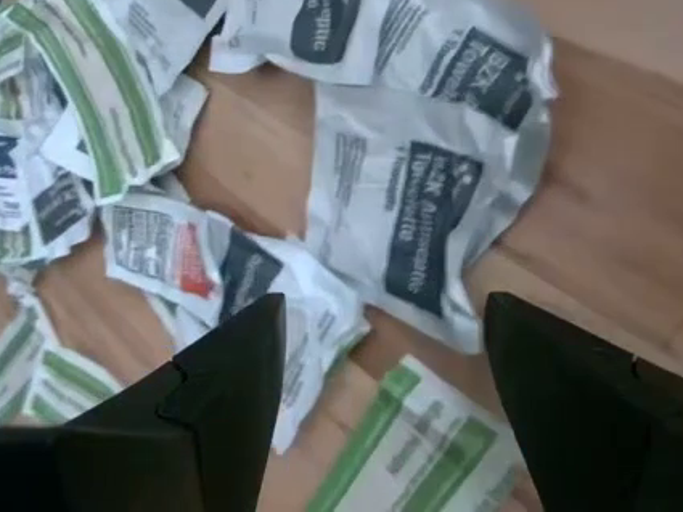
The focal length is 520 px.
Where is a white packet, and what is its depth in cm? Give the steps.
Pixel: (425, 172)
Edges: (394, 314), (435, 101)
Span in the image = sqrt((435 - 394)^2 + (314 - 101)^2) = 217 px
Actual span: about 5.0 cm
Distance from the camera = focal length * actual span / span in the image = 520 * 5.0 / 217 = 12.0 cm
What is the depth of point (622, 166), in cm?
9.6
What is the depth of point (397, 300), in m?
0.123
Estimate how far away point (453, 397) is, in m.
0.116
